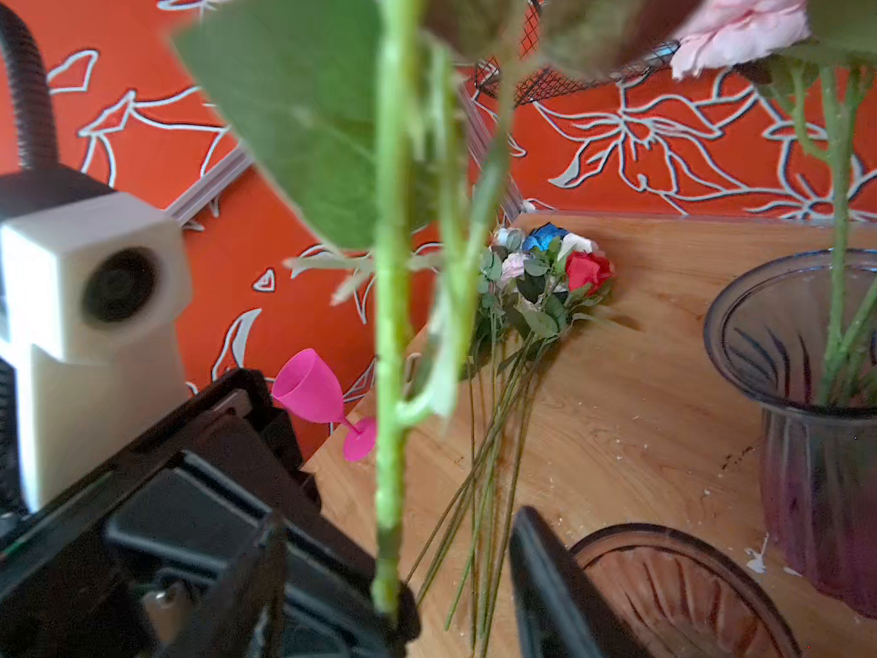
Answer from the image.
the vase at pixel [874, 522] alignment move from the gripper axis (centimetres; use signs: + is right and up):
26.5, -13.1
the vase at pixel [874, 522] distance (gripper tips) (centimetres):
31.3
